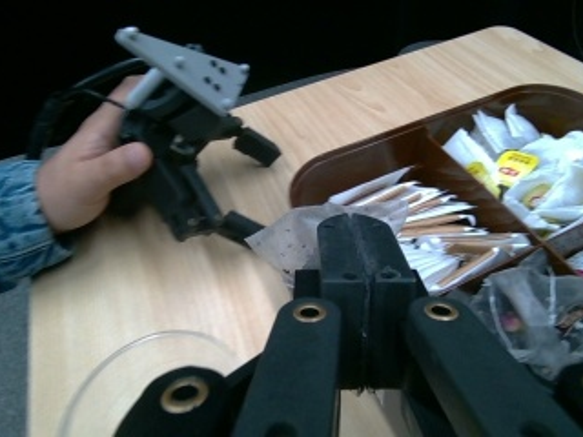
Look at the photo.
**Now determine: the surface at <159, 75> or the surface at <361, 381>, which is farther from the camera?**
I'd go with the surface at <159, 75>.

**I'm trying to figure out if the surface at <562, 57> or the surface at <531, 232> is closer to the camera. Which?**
The surface at <531, 232>, it seems.

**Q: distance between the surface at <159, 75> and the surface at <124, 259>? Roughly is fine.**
About 15 cm.

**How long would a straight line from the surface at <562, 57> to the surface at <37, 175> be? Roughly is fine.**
That's roughly 55 cm.

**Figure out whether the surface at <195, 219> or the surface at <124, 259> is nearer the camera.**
It looks like the surface at <195, 219> is nearer.

